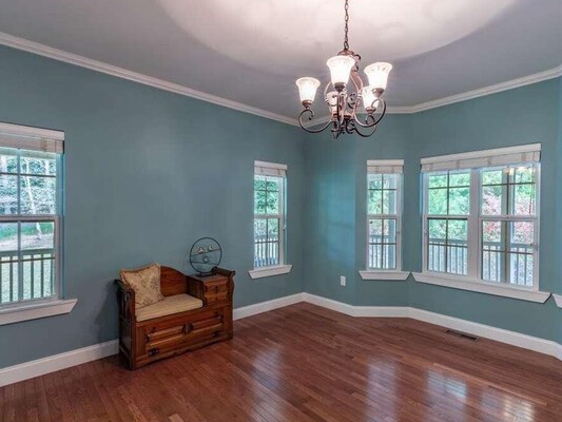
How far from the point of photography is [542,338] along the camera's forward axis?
309cm

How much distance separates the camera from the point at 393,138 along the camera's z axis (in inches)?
165

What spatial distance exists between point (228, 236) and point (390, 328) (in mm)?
2269

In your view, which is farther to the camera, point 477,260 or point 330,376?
point 477,260

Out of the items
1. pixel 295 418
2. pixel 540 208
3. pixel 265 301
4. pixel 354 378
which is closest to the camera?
pixel 295 418

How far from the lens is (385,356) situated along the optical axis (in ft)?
10.0

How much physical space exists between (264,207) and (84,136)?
7.43 feet

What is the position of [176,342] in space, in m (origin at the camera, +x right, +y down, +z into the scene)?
(-0.99, 1.25, 3.09)

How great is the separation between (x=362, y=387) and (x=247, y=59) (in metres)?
2.96

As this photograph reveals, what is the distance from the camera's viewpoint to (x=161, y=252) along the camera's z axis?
3.52 metres

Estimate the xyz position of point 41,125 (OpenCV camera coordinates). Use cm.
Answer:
(-203, -73, 283)

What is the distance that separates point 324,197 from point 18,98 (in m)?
3.46

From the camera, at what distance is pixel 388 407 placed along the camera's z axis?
226 centimetres

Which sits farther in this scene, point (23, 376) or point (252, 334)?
point (252, 334)

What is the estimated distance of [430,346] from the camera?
10.7ft

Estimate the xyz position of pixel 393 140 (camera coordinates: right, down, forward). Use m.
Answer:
(1.49, -0.92, 4.18)

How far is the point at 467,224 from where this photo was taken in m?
3.69

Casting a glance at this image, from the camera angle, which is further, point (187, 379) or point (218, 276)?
point (218, 276)

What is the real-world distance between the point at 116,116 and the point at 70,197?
2.92 feet

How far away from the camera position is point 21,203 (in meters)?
2.78

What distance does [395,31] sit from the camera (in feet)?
7.89

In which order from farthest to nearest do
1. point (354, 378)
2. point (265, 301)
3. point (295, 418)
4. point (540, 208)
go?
1. point (265, 301)
2. point (540, 208)
3. point (354, 378)
4. point (295, 418)

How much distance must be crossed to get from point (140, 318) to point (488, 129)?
4019mm
